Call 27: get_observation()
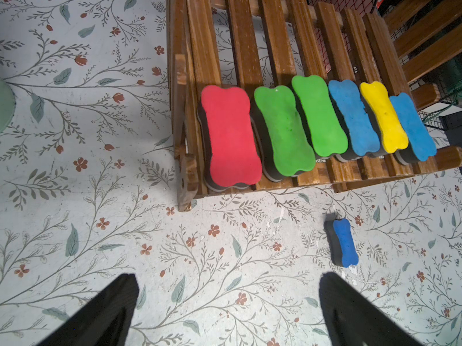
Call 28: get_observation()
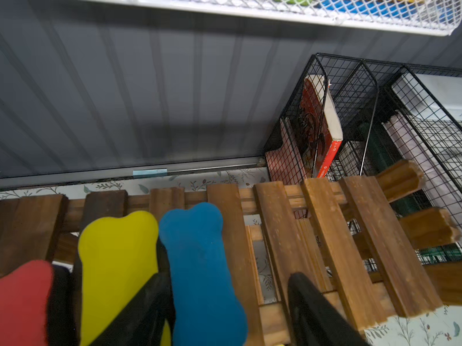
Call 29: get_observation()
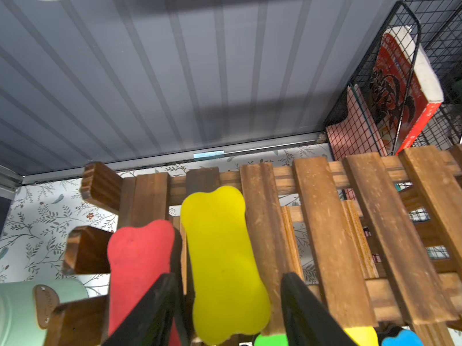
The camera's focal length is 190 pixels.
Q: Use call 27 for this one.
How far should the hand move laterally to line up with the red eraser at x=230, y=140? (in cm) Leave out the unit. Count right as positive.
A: +0.4
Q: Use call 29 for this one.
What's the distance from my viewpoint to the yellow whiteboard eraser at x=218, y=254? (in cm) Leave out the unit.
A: 10.5
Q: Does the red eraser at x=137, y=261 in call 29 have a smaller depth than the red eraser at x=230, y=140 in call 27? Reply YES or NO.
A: YES
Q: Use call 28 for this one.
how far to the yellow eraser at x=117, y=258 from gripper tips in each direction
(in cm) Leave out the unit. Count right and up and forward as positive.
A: (-5.6, +0.6, +0.8)
